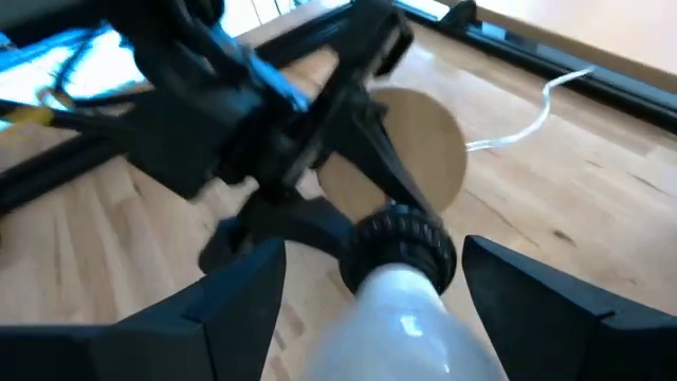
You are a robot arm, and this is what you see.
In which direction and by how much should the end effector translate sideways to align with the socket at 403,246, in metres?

0.014 metres right

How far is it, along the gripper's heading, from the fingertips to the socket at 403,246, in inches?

1.3 inches

